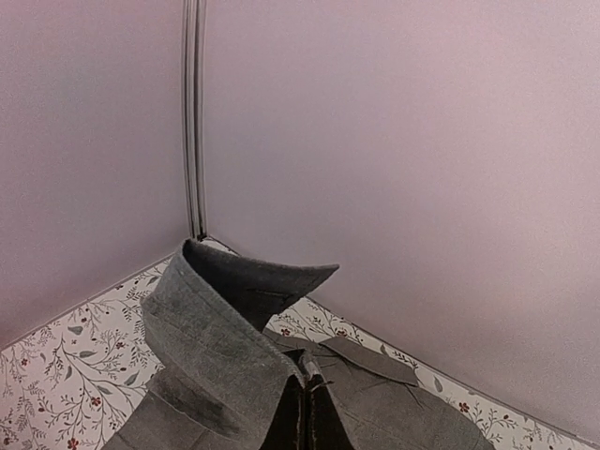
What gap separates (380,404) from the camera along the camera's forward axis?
1.287 feet

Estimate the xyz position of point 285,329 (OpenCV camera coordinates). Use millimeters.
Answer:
(-27, 175, 506)

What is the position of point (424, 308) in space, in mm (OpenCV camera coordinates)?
(183, 128, 443)

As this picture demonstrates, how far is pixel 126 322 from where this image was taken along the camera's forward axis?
0.470 meters

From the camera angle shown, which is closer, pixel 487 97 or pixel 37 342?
pixel 487 97

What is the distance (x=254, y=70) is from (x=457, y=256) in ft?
1.348

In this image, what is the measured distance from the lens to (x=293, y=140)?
18.79 inches

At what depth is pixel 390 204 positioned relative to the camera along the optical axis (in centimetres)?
42.0

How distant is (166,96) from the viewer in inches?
20.91

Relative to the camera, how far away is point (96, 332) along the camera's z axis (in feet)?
1.431

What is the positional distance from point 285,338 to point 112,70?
0.525 m

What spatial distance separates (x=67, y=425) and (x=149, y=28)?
63.0cm

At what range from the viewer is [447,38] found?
0.291 meters

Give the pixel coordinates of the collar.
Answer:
(225, 328)

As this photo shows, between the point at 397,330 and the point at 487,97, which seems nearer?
the point at 487,97

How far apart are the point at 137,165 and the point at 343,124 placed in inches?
15.23

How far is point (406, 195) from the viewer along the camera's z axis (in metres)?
0.400
